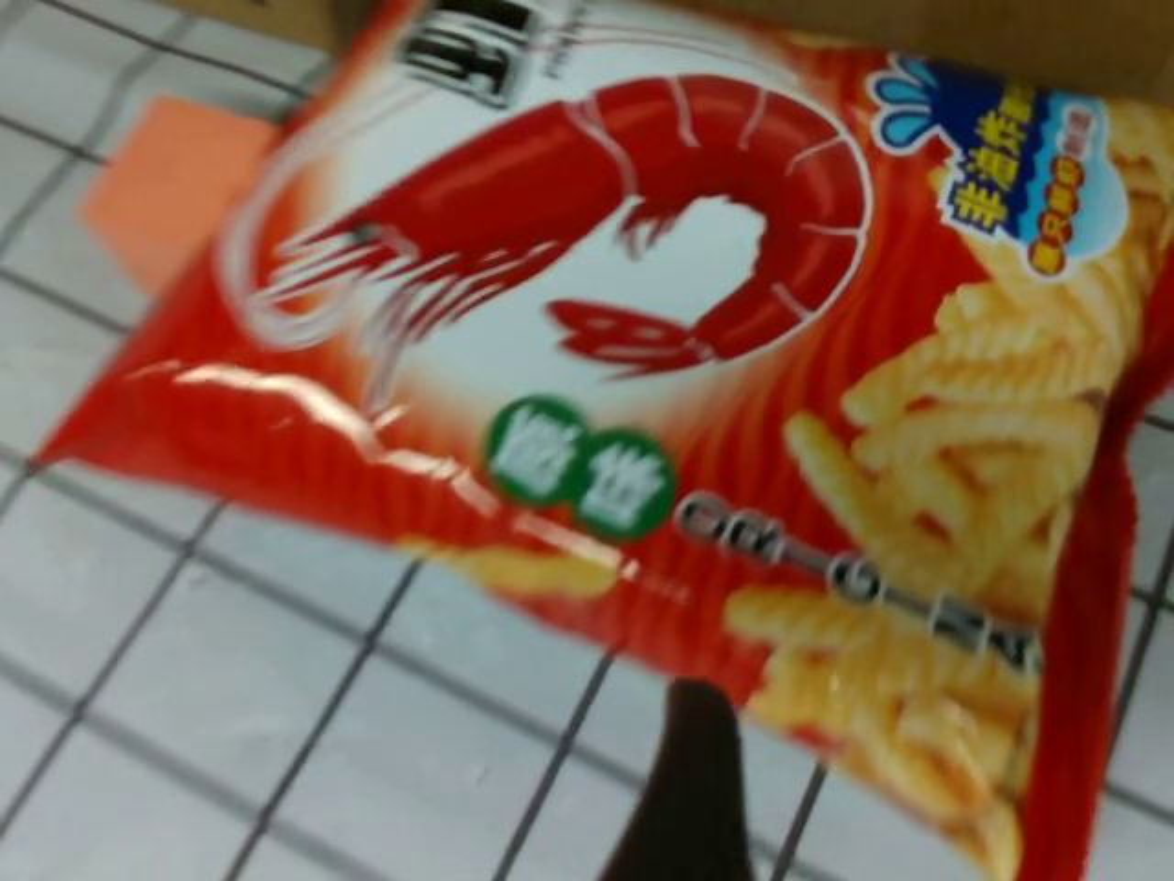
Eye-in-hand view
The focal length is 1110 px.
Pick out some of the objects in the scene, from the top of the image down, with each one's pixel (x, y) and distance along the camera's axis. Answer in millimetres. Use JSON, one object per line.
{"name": "orange block", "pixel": [175, 178], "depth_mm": 250}
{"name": "red shrimp chips bag", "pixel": [804, 377], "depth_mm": 198}

